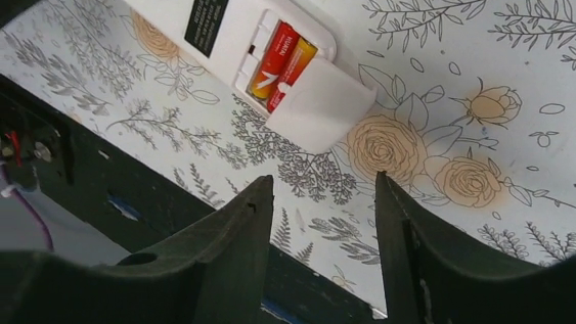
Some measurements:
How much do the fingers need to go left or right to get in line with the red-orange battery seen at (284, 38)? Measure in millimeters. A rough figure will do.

18 millimetres left

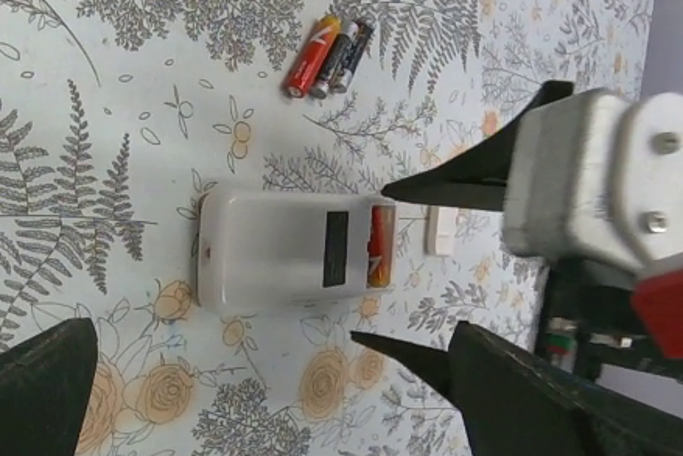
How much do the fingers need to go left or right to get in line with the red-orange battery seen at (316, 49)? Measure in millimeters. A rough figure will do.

18 millimetres right

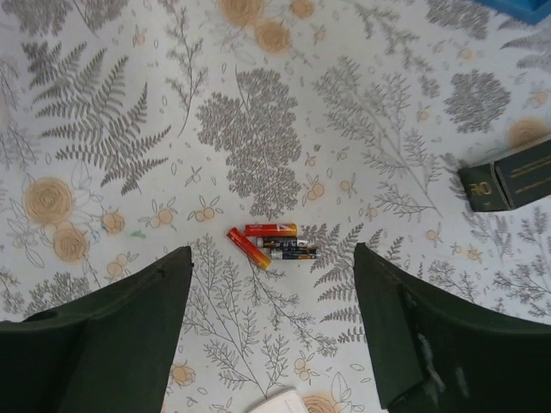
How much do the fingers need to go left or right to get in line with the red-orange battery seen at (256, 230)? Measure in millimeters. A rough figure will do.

15 millimetres left

